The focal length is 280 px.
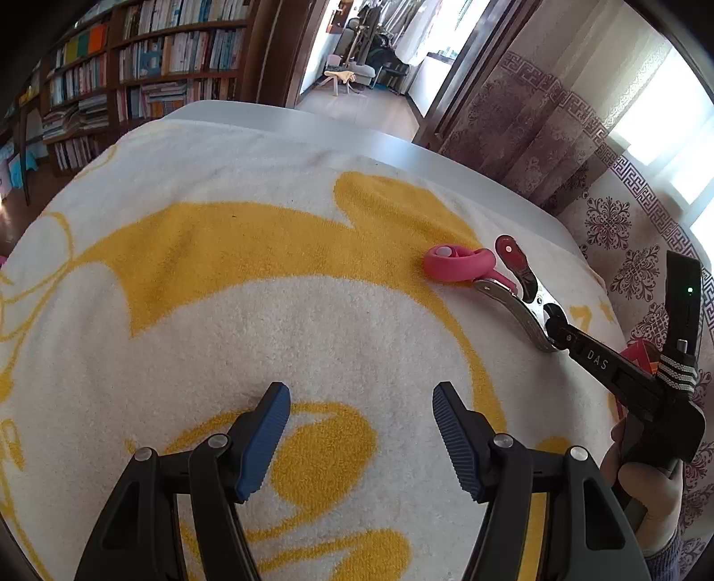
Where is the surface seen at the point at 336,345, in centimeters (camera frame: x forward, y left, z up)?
(14.6, 1.3, -1.6)

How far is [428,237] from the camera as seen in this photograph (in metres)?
0.23

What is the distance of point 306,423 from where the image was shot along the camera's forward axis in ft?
0.39

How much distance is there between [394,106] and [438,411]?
3.85 metres

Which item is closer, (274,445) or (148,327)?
(274,445)

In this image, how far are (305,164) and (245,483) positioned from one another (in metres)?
0.26

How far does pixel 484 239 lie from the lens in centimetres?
26.1

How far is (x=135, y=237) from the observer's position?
0.442 ft

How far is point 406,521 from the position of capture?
10.4 centimetres

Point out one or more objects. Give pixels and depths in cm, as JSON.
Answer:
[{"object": "towel", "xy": [223, 291], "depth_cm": 14.0}, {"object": "clamp", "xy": [520, 309], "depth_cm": 19.3}]

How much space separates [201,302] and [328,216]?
0.12 m

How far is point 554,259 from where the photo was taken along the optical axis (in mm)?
313

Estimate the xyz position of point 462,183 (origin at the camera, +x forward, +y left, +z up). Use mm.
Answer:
(344, -145, 188)

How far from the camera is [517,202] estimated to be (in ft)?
1.32

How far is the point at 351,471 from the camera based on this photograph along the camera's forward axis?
0.11 m

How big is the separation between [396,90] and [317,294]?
4603 mm

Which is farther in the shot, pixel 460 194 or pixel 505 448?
pixel 460 194
